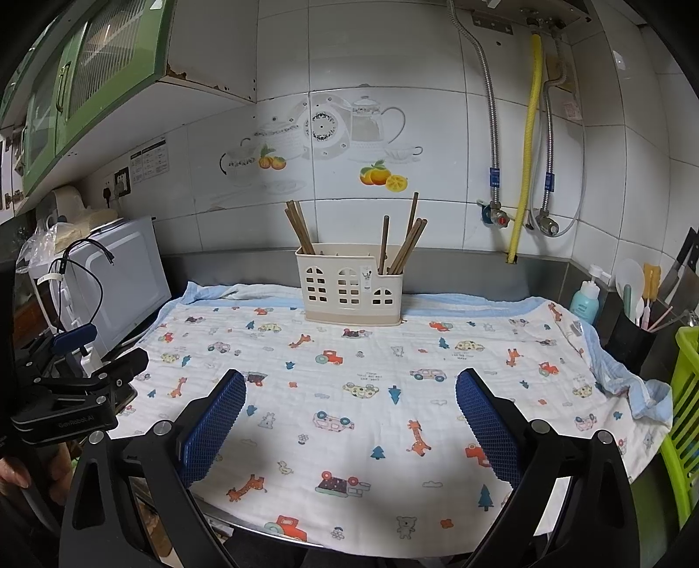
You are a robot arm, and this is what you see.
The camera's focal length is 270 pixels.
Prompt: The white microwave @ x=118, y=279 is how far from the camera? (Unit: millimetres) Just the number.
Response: 443

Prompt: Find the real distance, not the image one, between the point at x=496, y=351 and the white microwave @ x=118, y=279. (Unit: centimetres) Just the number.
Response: 79.9

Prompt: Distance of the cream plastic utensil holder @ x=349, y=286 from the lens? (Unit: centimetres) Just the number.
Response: 48.4

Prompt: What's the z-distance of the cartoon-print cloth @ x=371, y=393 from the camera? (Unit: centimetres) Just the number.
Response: 36.6

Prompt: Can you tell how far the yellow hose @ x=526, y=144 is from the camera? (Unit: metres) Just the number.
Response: 0.384

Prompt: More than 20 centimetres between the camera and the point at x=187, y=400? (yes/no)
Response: Yes

